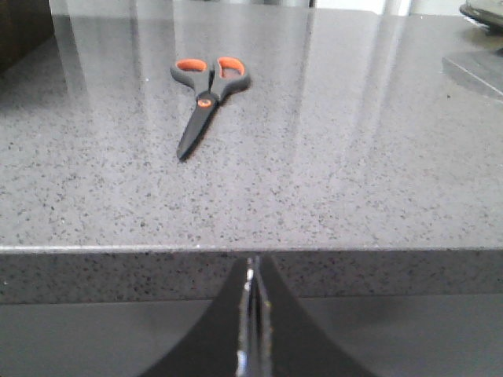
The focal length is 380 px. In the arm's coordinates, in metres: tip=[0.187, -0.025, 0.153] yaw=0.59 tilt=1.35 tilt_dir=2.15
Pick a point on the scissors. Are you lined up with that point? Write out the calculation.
Scissors: at (212, 86)
Where the gripper would land if lowered vertically: (253, 374)
Error right in the image ≈ -0.034 m
Error up in the image ≈ 0.260 m
Image right, in the arm's axes = (cos(yaw), sin(yaw)) = (cos(0.59), sin(0.59)) = (0.831, 0.556)
Image up, in the arm's axes = (-sin(yaw), cos(yaw)) = (-0.556, 0.831)
Move = error right × image right + error up × image up = -0.034 × (0.831, 0.556) + 0.260 × (-0.556, 0.831) = (-0.173, 0.197) m
Target = tip + move = (0.187, -0.025) + (-0.173, 0.197) = (0.014, 0.172) m
Length of the move = √((-0.173)² + 0.197²) = 0.262 m
Lined up (within 0.02 m)? 0.262 ≥ 0.02, so no
